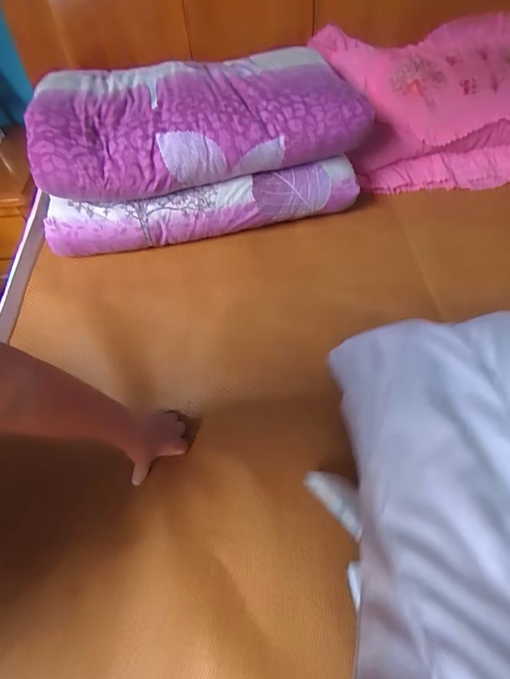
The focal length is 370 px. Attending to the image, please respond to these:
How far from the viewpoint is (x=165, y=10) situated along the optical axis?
83.8 centimetres

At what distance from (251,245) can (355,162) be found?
318mm

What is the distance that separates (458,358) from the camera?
0.43 meters

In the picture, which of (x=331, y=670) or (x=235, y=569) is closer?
(x=331, y=670)

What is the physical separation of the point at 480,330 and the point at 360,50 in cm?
88.6

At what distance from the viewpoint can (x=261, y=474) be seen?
548 millimetres

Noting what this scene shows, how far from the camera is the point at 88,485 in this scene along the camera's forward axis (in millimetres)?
526

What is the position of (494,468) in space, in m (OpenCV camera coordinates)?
(0.223, 0.120, 0.346)

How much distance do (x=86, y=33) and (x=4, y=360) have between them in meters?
0.96

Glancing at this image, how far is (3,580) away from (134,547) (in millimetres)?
163

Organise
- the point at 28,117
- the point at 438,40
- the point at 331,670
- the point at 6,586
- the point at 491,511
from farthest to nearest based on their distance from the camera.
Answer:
1. the point at 438,40
2. the point at 28,117
3. the point at 6,586
4. the point at 331,670
5. the point at 491,511

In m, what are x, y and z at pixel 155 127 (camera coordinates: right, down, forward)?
(-0.179, -0.383, 0.671)

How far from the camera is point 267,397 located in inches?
24.21

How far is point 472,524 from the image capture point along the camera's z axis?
1.046 feet

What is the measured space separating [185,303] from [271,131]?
0.35 metres

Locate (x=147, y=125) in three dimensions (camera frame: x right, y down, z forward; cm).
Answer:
(-19.4, -38.8, 67.4)

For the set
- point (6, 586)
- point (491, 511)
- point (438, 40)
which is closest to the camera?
point (491, 511)

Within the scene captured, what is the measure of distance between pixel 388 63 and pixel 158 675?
1176mm

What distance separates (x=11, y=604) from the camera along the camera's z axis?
18.32 inches

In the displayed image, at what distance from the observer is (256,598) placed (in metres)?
0.47

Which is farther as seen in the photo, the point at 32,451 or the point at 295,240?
the point at 295,240

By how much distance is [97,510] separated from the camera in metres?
0.52

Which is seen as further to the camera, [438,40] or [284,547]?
[438,40]
